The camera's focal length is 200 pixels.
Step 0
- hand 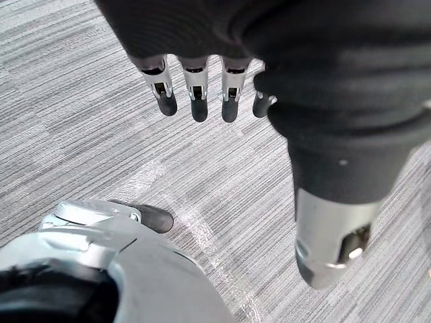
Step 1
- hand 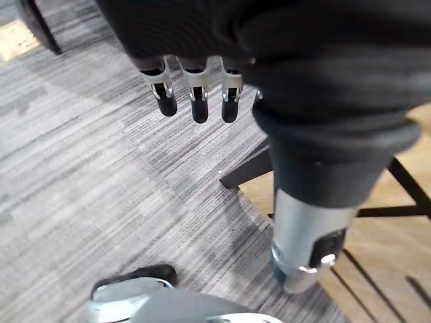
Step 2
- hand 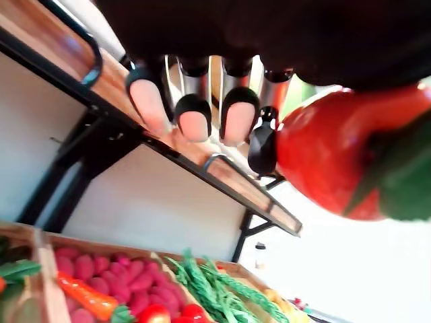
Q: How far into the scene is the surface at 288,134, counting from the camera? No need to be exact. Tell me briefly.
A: 4 inches.
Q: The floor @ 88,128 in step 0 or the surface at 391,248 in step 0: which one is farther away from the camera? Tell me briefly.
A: The farther one is the surface at 391,248 in step 0.
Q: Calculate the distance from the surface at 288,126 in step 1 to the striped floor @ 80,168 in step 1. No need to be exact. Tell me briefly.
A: My estimate is 26 inches.
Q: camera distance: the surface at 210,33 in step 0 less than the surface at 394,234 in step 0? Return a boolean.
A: True
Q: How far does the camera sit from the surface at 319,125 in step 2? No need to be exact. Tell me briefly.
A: The depth is 4 inches.
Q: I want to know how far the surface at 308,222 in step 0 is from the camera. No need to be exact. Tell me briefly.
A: The depth is 3 inches.
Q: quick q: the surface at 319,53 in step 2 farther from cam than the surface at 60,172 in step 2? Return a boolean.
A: False
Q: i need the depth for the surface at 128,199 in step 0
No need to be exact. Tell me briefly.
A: It's about 21 inches away.
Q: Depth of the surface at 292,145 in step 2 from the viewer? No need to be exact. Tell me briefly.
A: It's 4 inches away.
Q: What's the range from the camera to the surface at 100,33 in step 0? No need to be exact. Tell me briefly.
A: The camera is 22 inches from the surface at 100,33 in step 0.
